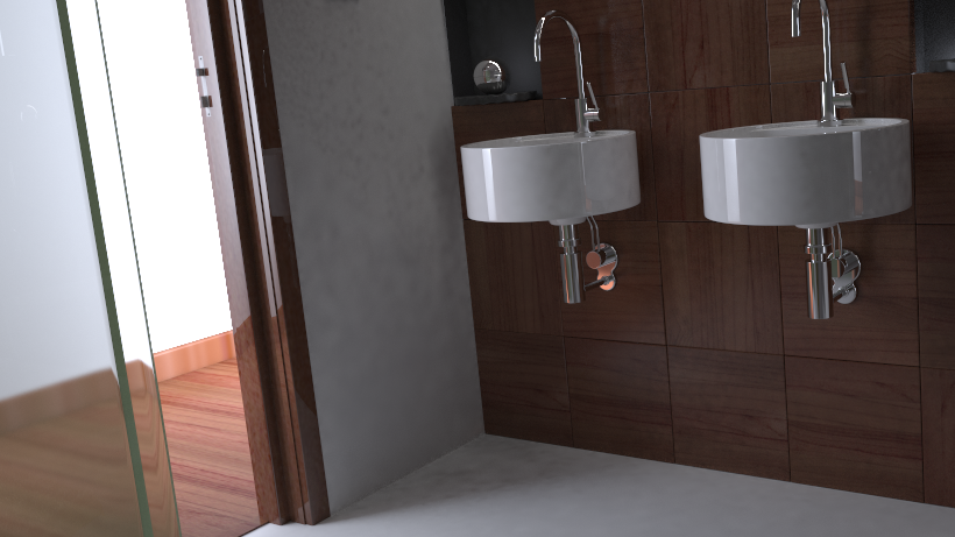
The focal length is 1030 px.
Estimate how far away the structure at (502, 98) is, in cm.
277.2
